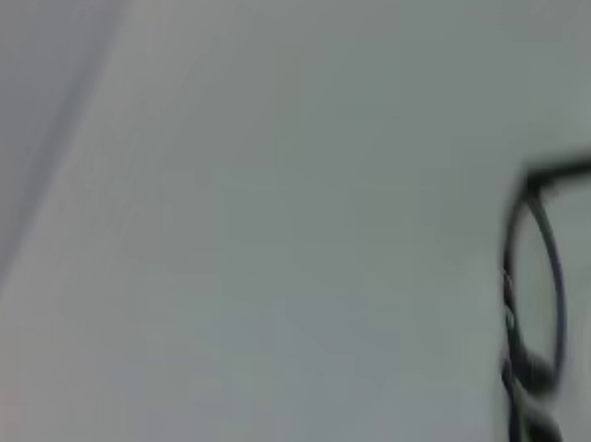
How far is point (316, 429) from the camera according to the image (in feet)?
1.296

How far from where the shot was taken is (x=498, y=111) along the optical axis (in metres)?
0.464

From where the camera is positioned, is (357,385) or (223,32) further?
(223,32)

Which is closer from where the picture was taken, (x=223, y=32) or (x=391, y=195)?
(x=391, y=195)

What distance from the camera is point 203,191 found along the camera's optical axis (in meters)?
0.504

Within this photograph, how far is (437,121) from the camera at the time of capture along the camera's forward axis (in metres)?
0.476

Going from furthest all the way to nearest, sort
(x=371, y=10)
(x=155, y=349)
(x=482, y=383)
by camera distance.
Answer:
1. (x=371, y=10)
2. (x=155, y=349)
3. (x=482, y=383)

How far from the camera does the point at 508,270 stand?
1.313ft

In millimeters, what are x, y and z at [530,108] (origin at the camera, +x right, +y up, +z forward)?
(90, 43, 459)

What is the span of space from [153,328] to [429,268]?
10.9 centimetres

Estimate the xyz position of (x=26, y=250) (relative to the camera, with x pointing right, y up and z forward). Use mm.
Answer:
(-111, -13, 515)

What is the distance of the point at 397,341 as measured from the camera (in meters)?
0.406

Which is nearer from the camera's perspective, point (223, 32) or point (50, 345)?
point (50, 345)

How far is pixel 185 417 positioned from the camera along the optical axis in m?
0.422

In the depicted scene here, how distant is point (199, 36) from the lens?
58.4 cm

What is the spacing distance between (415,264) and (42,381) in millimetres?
149

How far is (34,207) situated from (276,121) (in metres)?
0.108

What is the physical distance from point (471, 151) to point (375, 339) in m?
0.089

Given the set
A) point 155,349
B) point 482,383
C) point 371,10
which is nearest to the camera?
point 482,383

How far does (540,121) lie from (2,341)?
226 mm

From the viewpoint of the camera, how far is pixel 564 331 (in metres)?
0.379

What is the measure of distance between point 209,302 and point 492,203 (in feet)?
0.370

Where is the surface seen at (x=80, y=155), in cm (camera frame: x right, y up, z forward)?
(-9.5, 2.9, 54.9)
